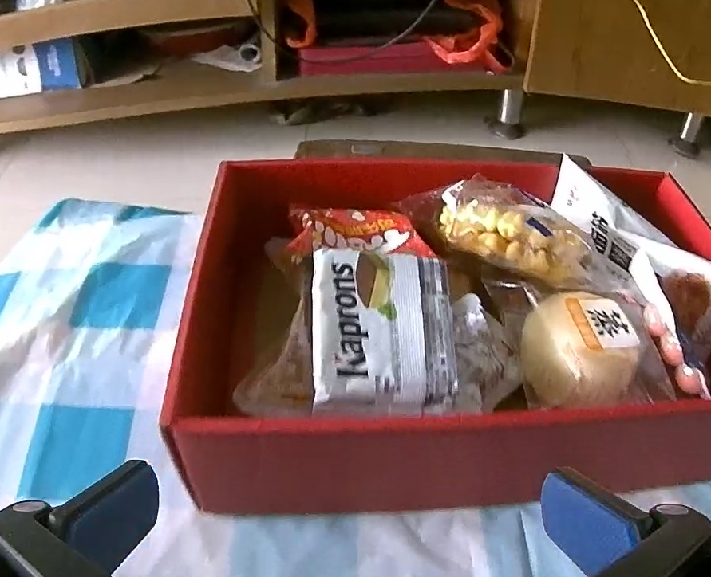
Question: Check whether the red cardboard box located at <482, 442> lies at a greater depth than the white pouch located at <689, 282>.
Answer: nope

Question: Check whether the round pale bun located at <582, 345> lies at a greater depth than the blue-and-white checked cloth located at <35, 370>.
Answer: nope

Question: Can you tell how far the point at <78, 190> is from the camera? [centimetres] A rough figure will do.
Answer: 93 centimetres

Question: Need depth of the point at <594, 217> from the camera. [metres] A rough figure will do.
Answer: 0.31 metres

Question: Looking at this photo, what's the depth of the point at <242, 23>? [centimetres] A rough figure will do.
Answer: 99 centimetres

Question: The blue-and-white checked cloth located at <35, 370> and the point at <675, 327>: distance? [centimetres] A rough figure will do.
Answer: 33 centimetres

